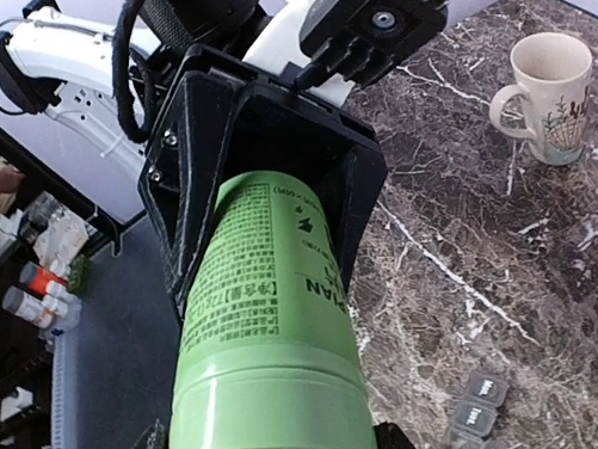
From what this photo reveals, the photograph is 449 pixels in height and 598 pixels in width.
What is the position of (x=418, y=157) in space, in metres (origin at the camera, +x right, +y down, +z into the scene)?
(0.167, -0.094, 0.550)

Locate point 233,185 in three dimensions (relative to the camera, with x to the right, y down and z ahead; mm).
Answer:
(-24, -14, 149)

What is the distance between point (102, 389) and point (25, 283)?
310 mm

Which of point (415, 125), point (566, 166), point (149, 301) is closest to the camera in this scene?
point (566, 166)

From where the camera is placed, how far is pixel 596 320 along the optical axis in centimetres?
32.6

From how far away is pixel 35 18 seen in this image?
31.3 cm

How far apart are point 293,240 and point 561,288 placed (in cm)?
37.4

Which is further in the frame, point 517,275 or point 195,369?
point 517,275

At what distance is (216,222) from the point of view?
13.3 cm

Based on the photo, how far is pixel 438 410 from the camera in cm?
35.9

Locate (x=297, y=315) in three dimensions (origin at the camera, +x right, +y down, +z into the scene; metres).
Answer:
(0.000, 0.021, 0.094)

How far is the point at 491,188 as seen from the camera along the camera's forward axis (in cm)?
46.9

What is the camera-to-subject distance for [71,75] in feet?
1.079

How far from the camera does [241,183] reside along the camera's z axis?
14.7 centimetres

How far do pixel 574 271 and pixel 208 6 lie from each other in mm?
413

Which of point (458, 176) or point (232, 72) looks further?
point (458, 176)

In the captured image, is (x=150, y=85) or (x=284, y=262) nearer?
(x=284, y=262)

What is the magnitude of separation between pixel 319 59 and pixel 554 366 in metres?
0.359

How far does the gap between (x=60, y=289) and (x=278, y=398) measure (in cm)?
82.8

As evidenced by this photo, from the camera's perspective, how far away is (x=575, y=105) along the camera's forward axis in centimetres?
35.4

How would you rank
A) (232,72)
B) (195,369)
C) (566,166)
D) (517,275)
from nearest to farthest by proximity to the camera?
(195,369) < (232,72) < (517,275) < (566,166)

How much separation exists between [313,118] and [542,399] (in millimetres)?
339

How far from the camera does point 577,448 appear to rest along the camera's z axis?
27.3 centimetres
